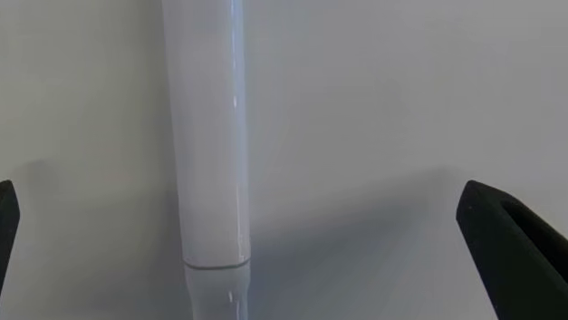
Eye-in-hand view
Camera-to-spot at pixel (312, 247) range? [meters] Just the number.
0.153
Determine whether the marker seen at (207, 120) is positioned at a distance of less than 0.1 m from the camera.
no
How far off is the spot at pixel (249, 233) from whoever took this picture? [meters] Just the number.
0.150
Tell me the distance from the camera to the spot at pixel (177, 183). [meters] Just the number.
0.134
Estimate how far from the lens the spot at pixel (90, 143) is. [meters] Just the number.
0.137
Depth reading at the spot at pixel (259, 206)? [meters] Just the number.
0.148
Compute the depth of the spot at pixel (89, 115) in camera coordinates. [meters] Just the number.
0.135
